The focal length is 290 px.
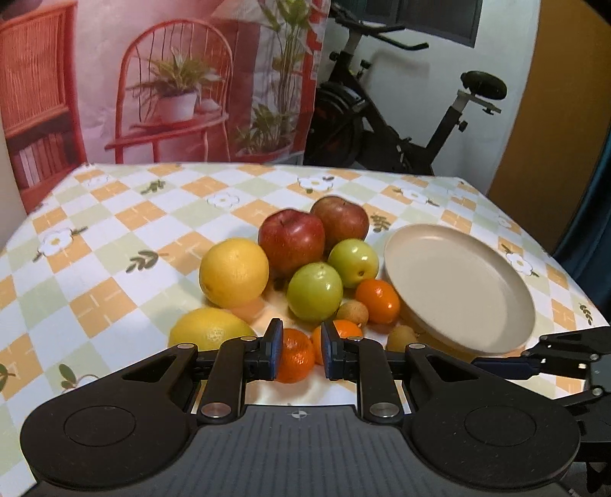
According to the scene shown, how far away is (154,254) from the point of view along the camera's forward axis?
27.7cm

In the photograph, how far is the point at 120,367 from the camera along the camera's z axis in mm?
176

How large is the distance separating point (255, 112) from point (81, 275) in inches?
38.43

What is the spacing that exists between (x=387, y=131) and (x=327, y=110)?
37.1 cm

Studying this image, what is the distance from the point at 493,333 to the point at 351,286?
0.543 feet

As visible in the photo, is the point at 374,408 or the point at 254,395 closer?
the point at 374,408

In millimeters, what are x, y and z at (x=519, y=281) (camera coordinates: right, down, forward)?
(272, 30, 278)

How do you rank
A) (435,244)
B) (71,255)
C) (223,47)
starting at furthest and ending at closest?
1. (223,47)
2. (435,244)
3. (71,255)

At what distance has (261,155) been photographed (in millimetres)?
1168

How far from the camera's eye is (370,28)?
2.689 ft

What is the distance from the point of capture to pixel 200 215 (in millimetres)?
342

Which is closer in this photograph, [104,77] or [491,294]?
[491,294]

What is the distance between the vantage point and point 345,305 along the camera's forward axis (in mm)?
226

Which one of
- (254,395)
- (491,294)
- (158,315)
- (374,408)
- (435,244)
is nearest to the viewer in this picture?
(374,408)

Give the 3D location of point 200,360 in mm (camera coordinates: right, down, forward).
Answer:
(-36, 37, 93)

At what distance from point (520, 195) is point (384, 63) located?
1.053 metres

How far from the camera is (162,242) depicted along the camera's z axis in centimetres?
29.4

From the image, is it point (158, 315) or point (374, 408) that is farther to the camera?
point (158, 315)

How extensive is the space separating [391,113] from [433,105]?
247mm

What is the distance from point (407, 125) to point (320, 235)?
4.589 ft

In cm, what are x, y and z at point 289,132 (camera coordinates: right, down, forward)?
(-4.8, -57.4, 122.8)

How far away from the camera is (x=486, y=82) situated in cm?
74.7

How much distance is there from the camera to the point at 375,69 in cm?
129.8
